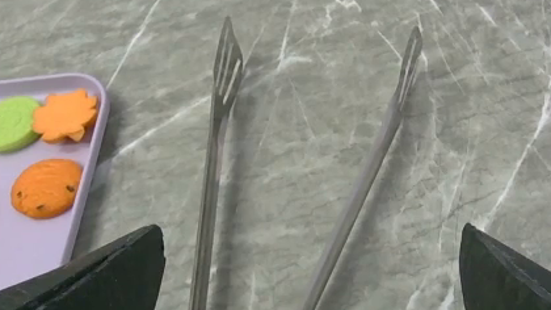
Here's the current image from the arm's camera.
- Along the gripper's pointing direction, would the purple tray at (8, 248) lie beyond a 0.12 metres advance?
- no
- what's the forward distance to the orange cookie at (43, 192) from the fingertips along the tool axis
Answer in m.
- Close to 0.101 metres.
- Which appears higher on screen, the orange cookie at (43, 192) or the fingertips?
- The orange cookie at (43, 192) is higher in the photo.
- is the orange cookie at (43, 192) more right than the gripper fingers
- no
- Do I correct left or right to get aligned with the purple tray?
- left
